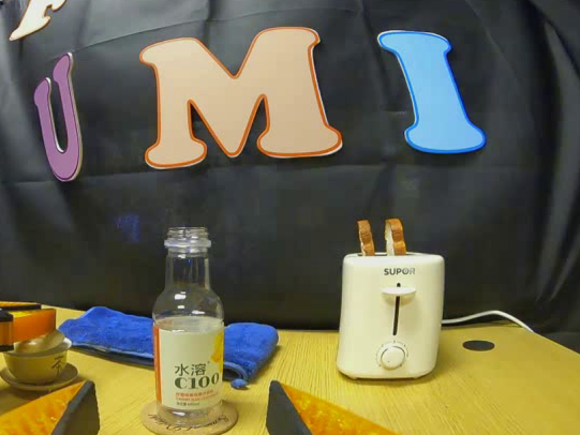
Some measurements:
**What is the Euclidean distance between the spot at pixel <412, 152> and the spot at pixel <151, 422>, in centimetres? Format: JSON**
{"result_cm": 60.3}

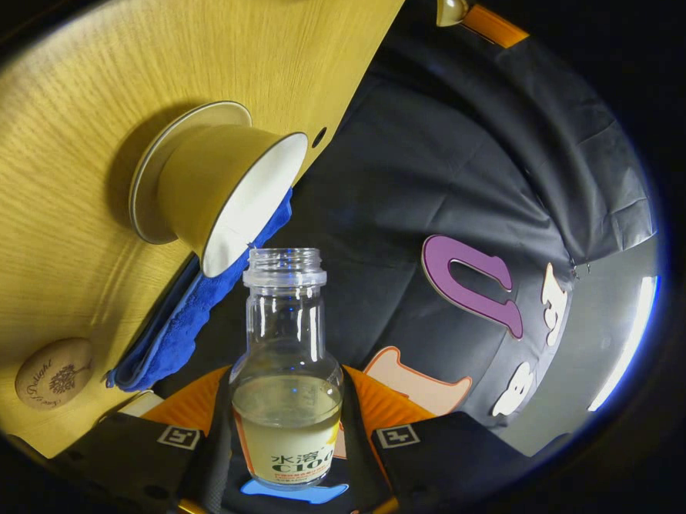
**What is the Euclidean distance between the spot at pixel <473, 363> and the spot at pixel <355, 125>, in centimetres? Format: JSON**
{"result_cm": 71.3}

